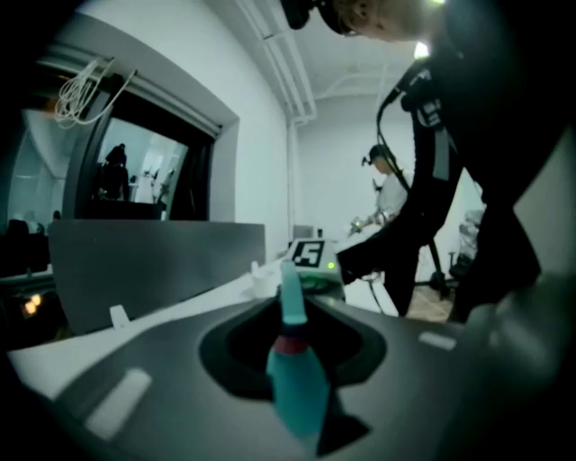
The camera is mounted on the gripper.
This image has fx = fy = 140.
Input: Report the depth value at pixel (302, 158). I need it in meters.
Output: The depth of pixel (302, 158) is 2.003 m.
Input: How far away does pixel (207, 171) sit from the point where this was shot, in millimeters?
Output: Pixel (207, 171) has a depth from the camera of 829 mm.
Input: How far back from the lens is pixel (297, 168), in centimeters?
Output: Pixel (297, 168) has a depth from the camera of 191.3 cm.
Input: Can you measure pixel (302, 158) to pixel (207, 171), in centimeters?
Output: Measured point to point, pixel (302, 158) and pixel (207, 171) are 159.0 cm apart.
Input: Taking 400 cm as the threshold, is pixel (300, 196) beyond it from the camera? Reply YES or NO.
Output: NO.
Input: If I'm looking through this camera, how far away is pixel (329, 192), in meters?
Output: Pixel (329, 192) appears at a camera distance of 1.895 m.
